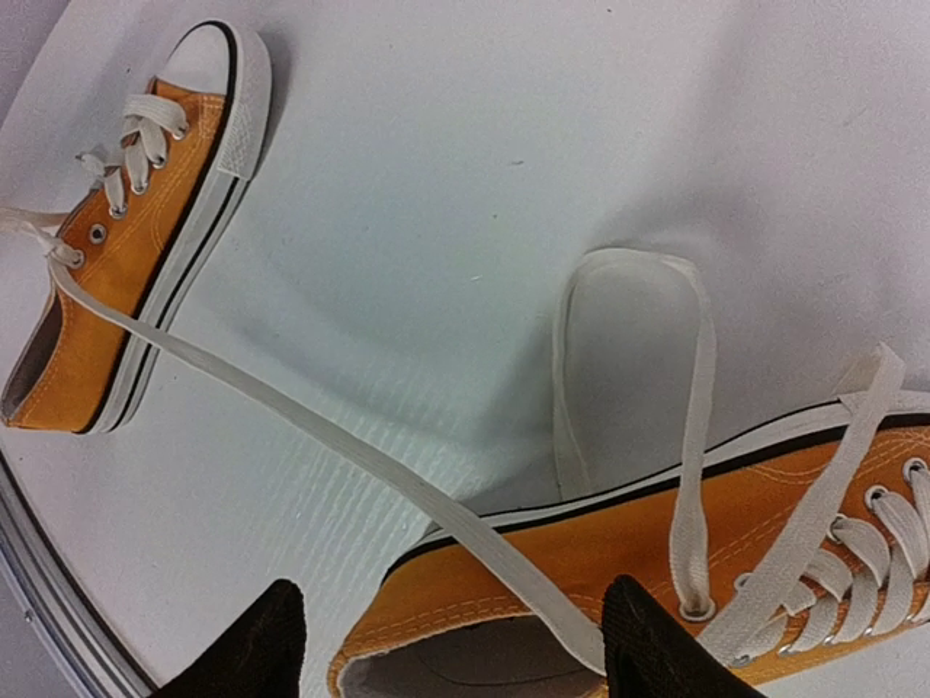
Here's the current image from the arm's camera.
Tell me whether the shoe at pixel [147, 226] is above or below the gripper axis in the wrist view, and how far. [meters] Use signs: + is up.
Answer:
0.049
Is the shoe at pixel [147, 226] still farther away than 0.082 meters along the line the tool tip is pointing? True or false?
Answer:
true
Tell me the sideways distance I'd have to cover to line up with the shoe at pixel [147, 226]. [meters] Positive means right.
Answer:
-0.152
